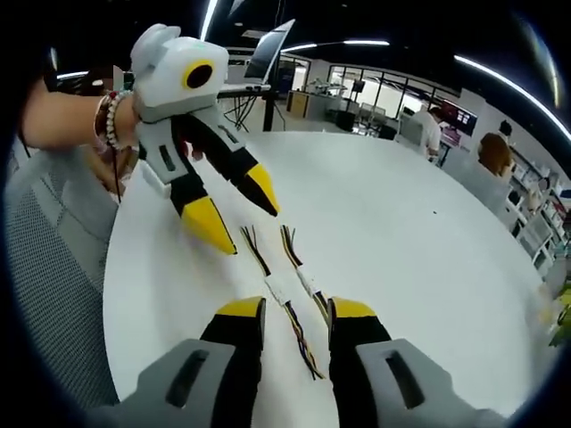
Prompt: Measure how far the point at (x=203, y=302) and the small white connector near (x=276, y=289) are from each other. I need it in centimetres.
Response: They're about 7.2 centimeters apart.

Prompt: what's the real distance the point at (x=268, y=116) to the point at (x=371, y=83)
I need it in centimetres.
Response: They're about 596.6 centimeters apart.

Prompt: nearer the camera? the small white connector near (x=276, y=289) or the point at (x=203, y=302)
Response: The closer one is the point at (x=203, y=302).

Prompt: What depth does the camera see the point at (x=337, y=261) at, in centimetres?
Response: About 21.4 centimeters from the camera.

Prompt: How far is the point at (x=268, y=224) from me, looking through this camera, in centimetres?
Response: The point at (x=268, y=224) sits about 24.4 centimeters away.

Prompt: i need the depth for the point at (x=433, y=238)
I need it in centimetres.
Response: I'd estimate 27.7 centimeters.

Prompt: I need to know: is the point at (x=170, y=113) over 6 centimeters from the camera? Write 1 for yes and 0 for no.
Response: 1

